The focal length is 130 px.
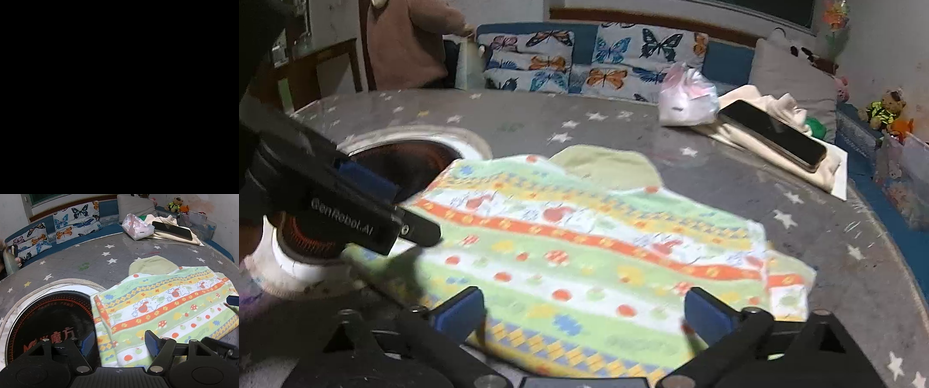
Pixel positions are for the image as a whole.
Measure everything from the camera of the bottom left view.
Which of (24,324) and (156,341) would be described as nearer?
(156,341)

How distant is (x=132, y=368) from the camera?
58 millimetres

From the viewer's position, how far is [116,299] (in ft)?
0.670

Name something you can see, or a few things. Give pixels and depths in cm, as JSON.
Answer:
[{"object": "pink plastic bag", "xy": [136, 226], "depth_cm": 37.7}, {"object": "round black induction hob", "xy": [50, 325], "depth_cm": 20.1}, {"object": "grey star-print table", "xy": [85, 257], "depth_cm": 34.5}, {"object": "phone", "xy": [173, 230], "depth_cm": 41.8}]

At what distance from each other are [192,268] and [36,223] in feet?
5.789

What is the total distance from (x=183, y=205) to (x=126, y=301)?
6.349 ft

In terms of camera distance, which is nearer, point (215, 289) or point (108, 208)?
point (215, 289)

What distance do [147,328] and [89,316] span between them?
0.338 feet

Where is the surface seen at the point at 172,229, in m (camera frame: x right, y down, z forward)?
(0.203, -0.245, 0.421)

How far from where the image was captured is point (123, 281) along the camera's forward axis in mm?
222

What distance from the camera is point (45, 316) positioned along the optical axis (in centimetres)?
21.5

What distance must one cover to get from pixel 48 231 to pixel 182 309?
1.731 meters

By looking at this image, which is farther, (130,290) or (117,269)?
(117,269)

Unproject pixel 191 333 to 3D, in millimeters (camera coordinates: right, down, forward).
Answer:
(99, 57, 145)

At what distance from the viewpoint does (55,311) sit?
224 millimetres

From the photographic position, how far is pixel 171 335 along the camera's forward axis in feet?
0.484

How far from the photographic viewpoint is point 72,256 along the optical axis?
1.193 feet

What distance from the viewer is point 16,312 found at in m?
0.226
